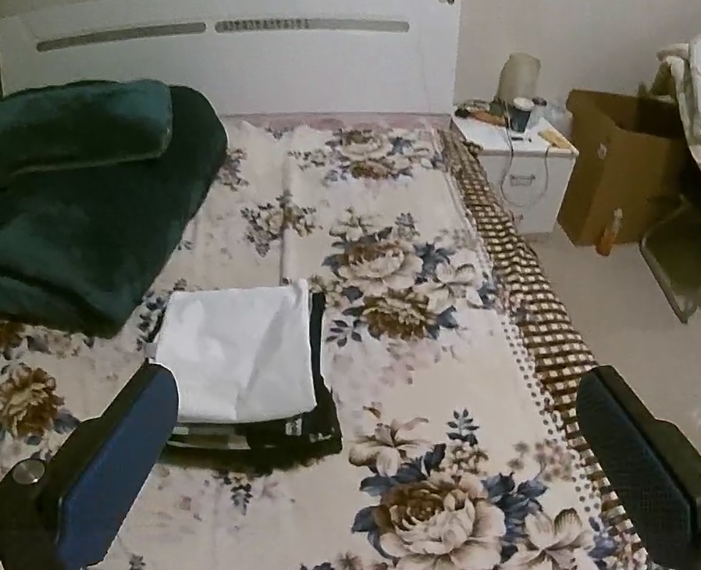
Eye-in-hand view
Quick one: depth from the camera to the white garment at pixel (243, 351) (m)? 0.65
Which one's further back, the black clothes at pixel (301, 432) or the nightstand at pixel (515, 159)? nightstand
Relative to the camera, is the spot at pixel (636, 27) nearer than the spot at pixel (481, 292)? No.
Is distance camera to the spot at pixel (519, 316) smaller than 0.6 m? No.
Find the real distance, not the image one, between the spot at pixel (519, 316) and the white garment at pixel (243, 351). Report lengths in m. 0.57
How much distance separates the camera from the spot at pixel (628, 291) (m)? 1.70
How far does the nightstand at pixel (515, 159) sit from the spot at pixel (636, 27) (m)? 0.93
